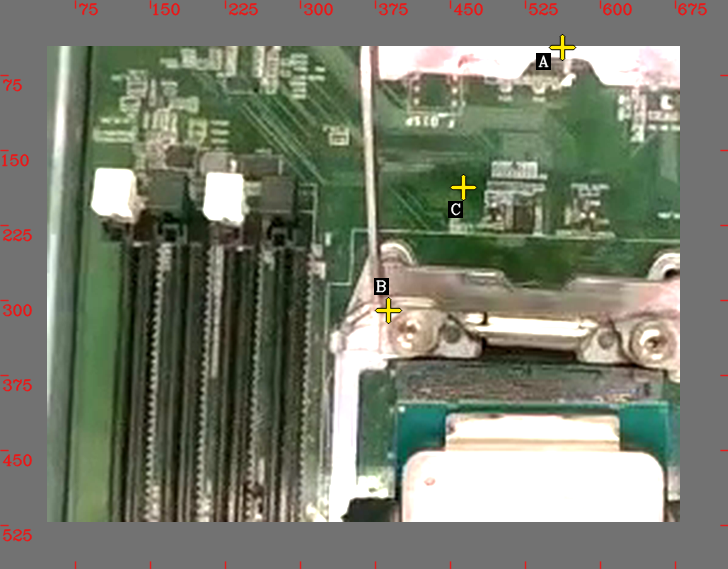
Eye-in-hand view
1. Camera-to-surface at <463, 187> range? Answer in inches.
7.4
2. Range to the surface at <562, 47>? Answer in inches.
5.4
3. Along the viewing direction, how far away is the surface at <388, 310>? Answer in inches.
7.4
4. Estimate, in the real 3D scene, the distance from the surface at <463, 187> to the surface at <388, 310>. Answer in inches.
1.1
